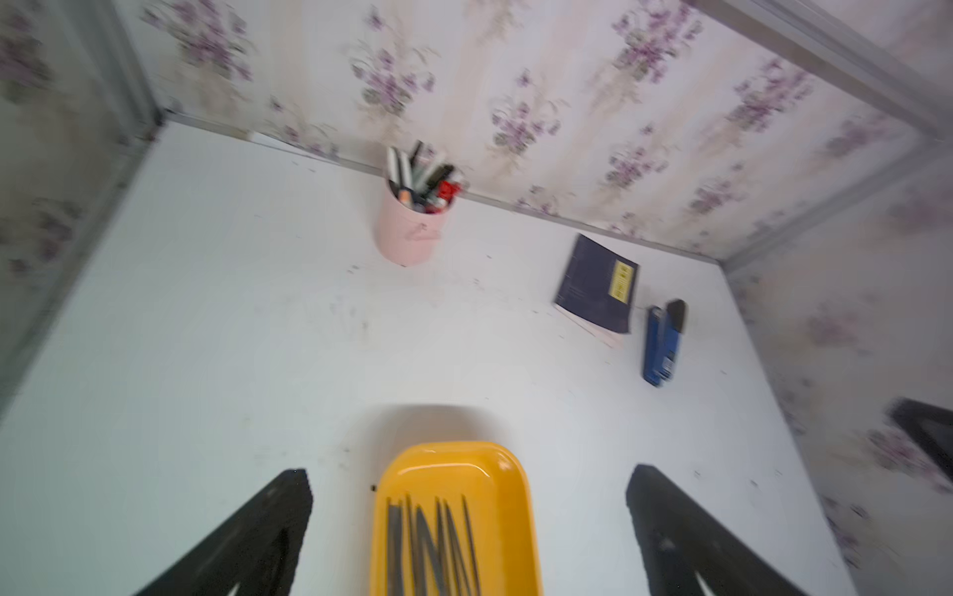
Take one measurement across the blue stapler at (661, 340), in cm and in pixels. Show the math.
Actual size ≈ 14.7 cm
Opposite edges: (654, 385), (669, 302)
Apparent size = √((669 − 654)² + (385 − 302)²) = 84 px
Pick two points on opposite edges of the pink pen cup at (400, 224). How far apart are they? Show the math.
Actual size ≈ 8.9 cm
Opposite edges: (378, 215), (438, 242)
Apparent size = √((438 − 378)² + (242 − 215)²) = 66 px
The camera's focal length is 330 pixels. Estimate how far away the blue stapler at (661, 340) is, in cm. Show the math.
Distance = focal length × actual size / apparent size = 330 × 14.7 / 84 = 57.8 cm
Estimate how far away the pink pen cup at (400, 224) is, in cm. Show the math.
Distance = focal length × actual size / apparent size = 330 × 8.9 / 66 = 44.5 cm
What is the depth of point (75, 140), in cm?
37.8
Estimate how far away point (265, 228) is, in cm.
46.1
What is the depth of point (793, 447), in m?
0.639
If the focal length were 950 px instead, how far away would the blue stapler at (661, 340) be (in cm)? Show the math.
Distance = focal length × actual size / apparent size = 950 × 14.7 / 84 = 166.2 cm
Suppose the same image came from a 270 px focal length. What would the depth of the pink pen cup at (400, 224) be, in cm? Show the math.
Distance = focal length × actual size / apparent size = 270 × 8.9 / 66 = 36.4 cm
